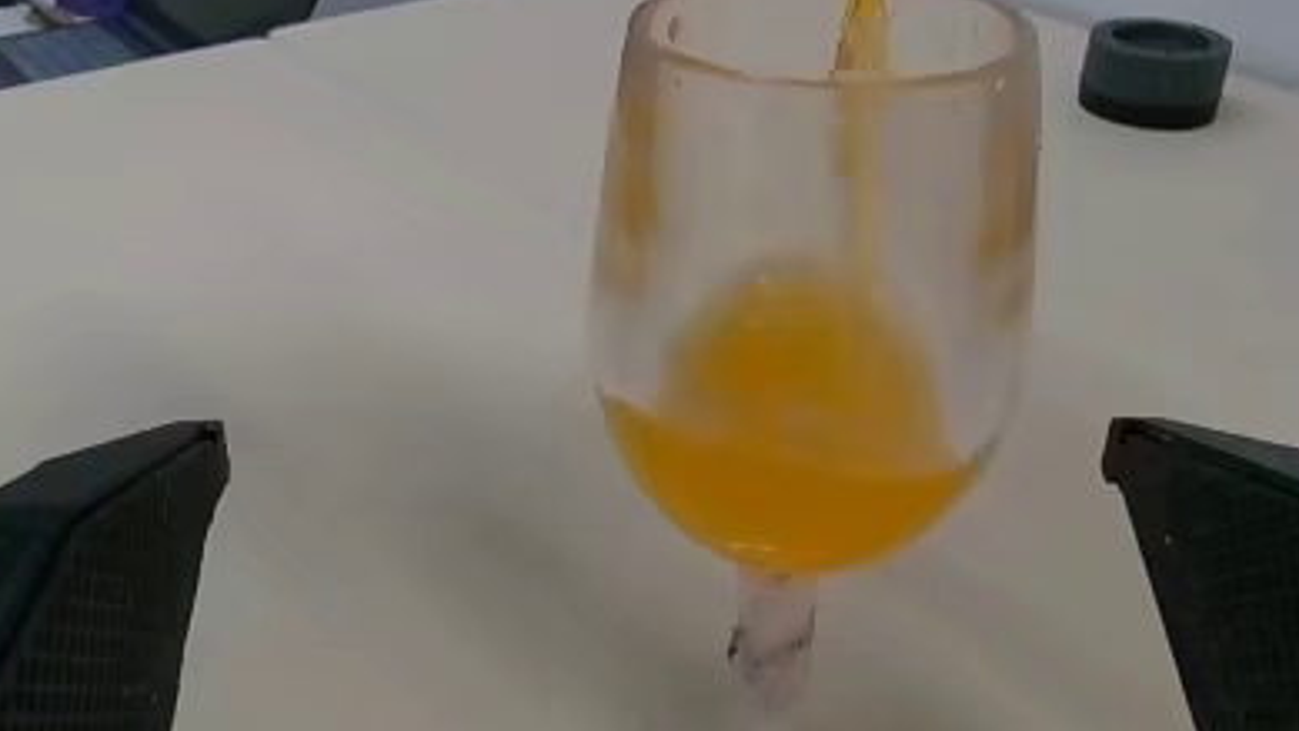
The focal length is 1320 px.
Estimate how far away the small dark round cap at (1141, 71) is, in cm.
59.4
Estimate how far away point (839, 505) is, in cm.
20.2
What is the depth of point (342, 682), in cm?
31.4
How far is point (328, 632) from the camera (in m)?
0.328
